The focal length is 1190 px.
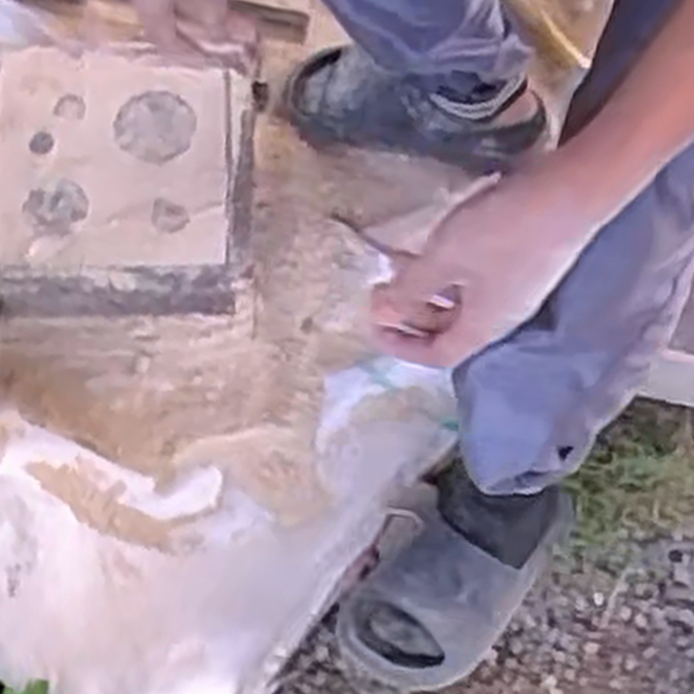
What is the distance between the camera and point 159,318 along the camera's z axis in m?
1.088

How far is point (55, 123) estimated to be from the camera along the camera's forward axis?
106.4 centimetres

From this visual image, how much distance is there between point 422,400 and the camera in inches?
42.62

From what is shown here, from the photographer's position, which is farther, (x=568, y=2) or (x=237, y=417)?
(x=568, y=2)

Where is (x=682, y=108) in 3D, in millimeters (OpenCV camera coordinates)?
(132, -93, 476)

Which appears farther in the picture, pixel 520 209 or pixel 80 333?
pixel 80 333

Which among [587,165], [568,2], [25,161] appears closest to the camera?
[587,165]

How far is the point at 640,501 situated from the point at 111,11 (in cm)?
72.8

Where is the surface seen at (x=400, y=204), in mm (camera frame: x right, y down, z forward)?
(52, -137, 1172)

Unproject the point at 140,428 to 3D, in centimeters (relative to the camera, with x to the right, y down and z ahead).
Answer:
(-18.7, 7.5, 107.4)

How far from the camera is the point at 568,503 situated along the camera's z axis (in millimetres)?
1011

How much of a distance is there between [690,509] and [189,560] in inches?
17.45

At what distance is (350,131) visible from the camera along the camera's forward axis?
3.849 ft

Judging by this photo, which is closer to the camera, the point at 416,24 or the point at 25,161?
the point at 416,24

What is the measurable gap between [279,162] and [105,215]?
20.3 cm

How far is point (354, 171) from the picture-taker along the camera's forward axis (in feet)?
3.905

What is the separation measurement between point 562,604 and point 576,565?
3.6cm

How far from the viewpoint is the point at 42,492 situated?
997 mm

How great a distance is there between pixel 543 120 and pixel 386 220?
17.6 centimetres

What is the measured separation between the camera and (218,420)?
1.074 meters

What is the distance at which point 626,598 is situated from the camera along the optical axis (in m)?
1.020

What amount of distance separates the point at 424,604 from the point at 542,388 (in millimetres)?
255

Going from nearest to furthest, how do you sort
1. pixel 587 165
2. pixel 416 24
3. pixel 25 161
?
1. pixel 587 165
2. pixel 416 24
3. pixel 25 161
